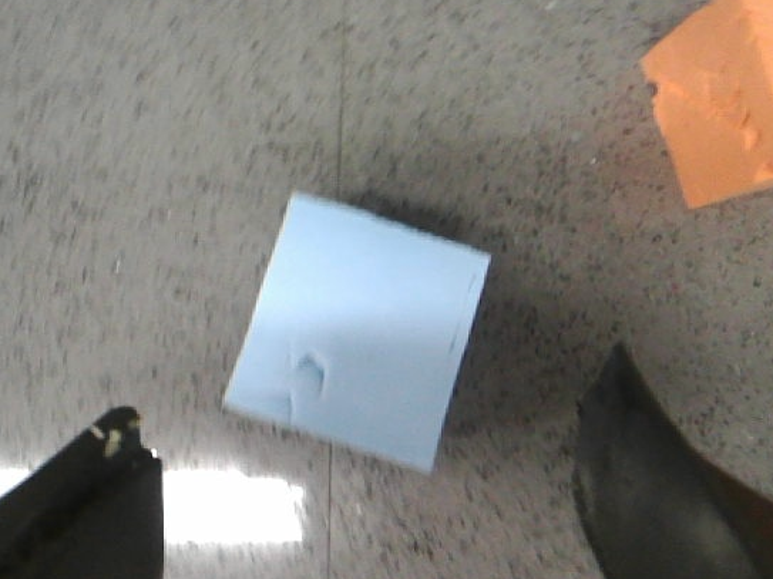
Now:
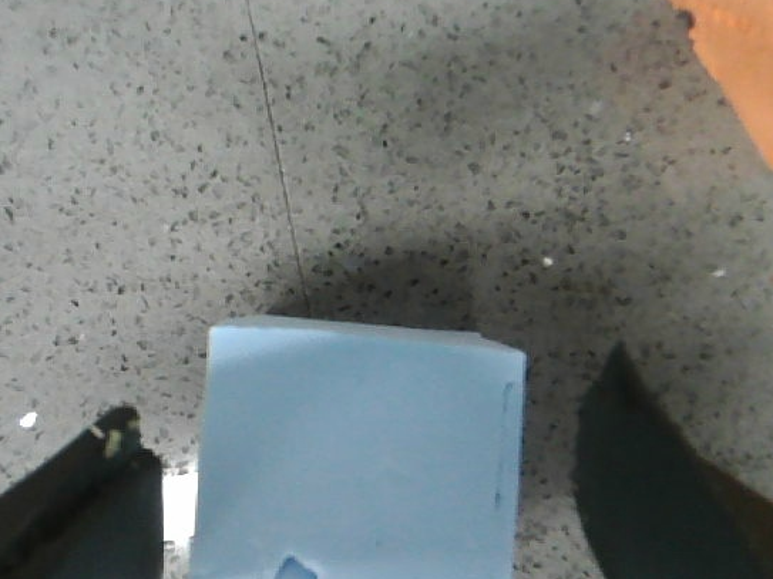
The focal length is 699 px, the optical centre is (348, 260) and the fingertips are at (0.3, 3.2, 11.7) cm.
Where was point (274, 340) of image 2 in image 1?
[327, 216]
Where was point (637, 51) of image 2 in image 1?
[613, 103]
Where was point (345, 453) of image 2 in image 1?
[360, 294]
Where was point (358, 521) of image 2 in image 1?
[359, 341]
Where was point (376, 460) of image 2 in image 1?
[379, 303]
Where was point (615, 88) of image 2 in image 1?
[592, 126]
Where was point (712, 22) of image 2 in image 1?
[668, 92]
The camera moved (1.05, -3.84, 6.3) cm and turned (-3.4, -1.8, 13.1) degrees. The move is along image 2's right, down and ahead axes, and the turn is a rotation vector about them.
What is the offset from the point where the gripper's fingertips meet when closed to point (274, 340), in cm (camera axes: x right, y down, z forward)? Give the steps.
In image 1: (327, 216)
Lens distortion: small
Without the rotation = (327, 216) rotated by (3.4, 1.8, -13.1) degrees = (335, 178)
Parallax in y = 178 - 340 = -162 px
Pixels from centre = 178 - 260 = -82 px
Depth = (focal length * move down - pixels from centre * move ahead) / parallax = (699 * (-3.84) - (-82) * 6.3) / (-162) = (-2684.16 - (-516.6)) / (-162) = -2167.56 / (-162) = 13.4 cm
Right of the camera = (x - centre x) * depth / focal length = (274 - 348) * 13.4 / 699 = -1.4 cm
Down from the camera = (y - centre y) * depth / focal length = (340 - 260) * 13.4 / 699 = 1.5 cm
From the fingertips = (right, down, depth) - fingertips = (-1.4, 1.5, 13.4) - (0.3, 3.2, 11.7) = (-1.7, -1.7, 1.7) cm
Would the fingertips close on that exact spot? no
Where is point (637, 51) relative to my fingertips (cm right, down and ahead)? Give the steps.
In image 1: (613, 103)
Lens distortion: small
Without the rotation = (613, 103) rotated by (3.4, 1.8, -13.1) degrees = (594, -4)
Parallax in y = -4 - 51 = -55 px
Pixels from centre = -4 - 260 = -264 px
Depth = (focal length * move down - pixels from centre * move ahead) / parallax = (699 * (-3.84) - (-264) * 6.3) / (-55) = (-2684.16 - (-1663.2)) / (-55) = -1020.96 / (-55) = 18.6 cm
Right of the camera ~ 7.5 cm
Down from the camera ~ -5.5 cm
From the fingertips = (right, down, depth) - fingertips = (7.5, -5.5, 18.6) - (0.3, 3.2, 11.7) = (7.2, -8.7, 6.9) cm
Would the fingertips close on that exact spot? no
